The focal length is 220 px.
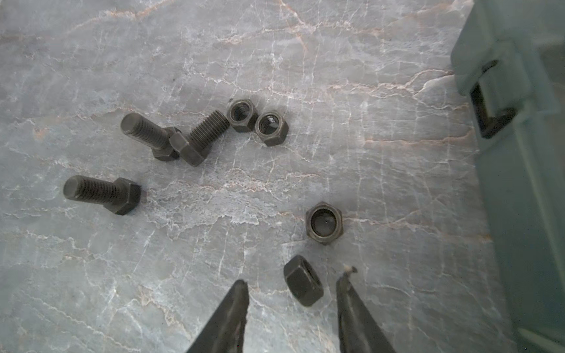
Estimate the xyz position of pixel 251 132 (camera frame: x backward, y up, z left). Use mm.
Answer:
(-168, 32, 23)

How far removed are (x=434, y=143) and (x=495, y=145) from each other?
3.2 centimetres

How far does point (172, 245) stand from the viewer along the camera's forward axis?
6.42 inches

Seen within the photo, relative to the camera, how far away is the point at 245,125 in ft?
0.521

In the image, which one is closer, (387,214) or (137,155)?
(387,214)

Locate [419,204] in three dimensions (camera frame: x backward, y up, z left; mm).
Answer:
(-126, -15, -78)

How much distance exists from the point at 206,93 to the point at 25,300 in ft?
0.691

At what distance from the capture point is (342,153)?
146 millimetres

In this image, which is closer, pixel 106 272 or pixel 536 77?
pixel 536 77

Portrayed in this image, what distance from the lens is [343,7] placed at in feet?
0.571

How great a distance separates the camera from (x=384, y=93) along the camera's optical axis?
14.7 centimetres

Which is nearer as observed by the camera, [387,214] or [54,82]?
[387,214]

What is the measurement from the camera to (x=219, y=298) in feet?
0.475

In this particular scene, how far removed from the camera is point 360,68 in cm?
15.7

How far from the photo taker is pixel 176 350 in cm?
14.5

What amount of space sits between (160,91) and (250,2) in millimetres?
116
